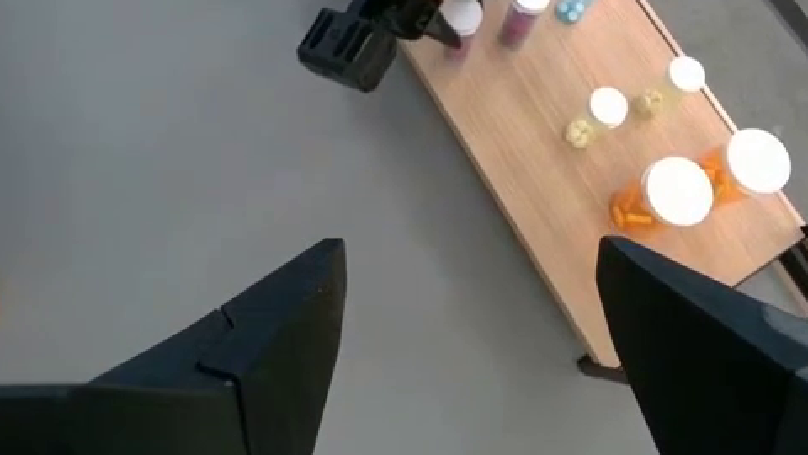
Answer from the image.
Okay so which is closer to the fingers, the white-capped round bottle at <606, 112> or the white cap at <756, 152>?
Answer:
The white-capped round bottle.
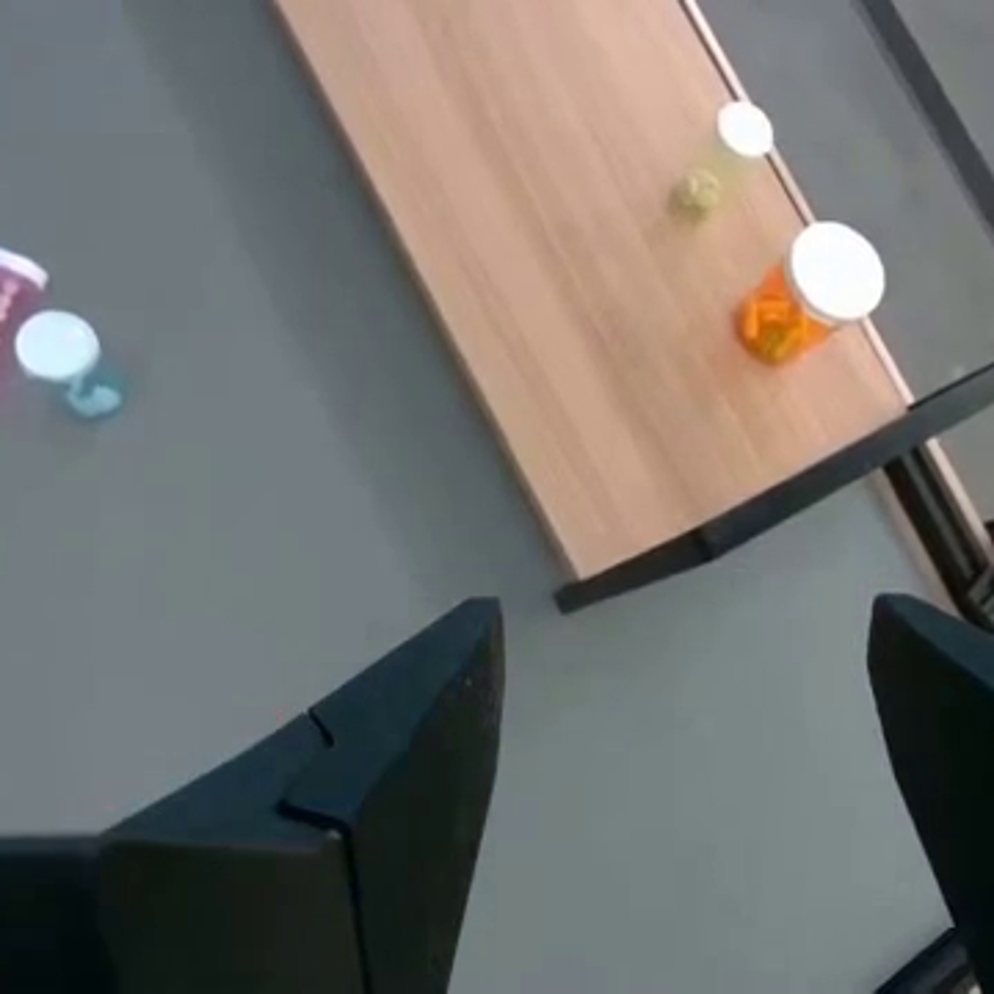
Okay so which is closer to the fingers, the orange bottle at <824, 288> or the pink bottle at <6, 277>?
Answer:
The orange bottle.
